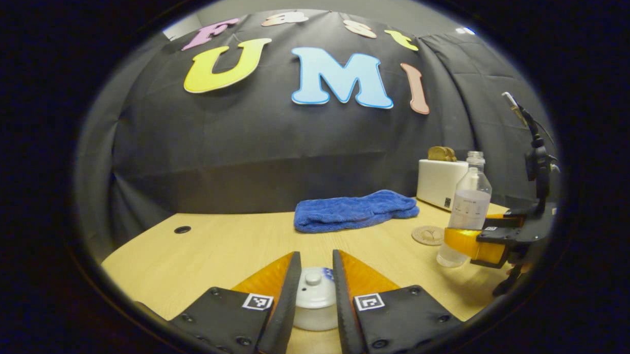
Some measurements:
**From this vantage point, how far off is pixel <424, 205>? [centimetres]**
47 cm.

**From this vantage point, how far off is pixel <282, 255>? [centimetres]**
28 cm.

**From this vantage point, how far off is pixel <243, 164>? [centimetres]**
48 cm.

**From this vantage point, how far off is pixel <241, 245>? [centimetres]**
31 cm.

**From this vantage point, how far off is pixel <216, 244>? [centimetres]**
30 cm.

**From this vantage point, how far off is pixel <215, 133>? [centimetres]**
44 cm.

